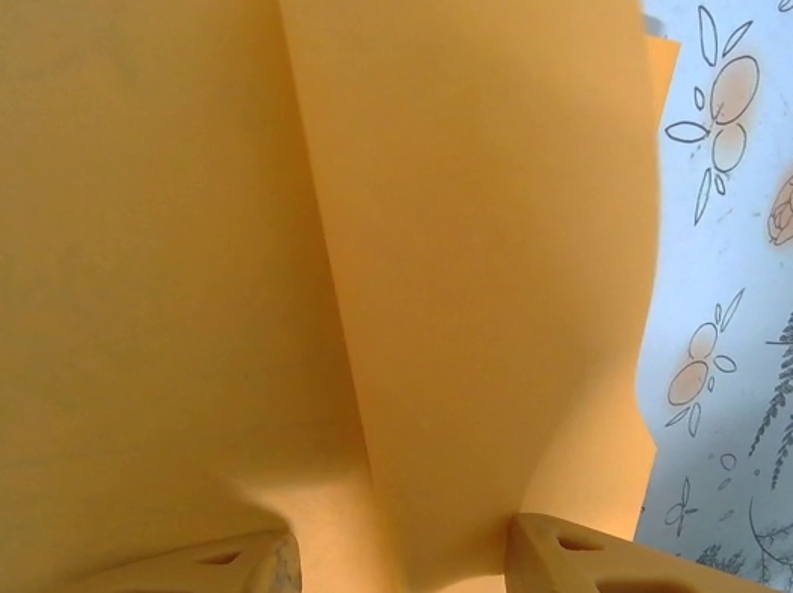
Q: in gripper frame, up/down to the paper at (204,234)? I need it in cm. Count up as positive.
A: +5.2
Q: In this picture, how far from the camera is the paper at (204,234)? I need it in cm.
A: 6.8
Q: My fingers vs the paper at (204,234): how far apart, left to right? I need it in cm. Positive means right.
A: -2.2
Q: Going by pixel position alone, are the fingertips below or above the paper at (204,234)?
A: below
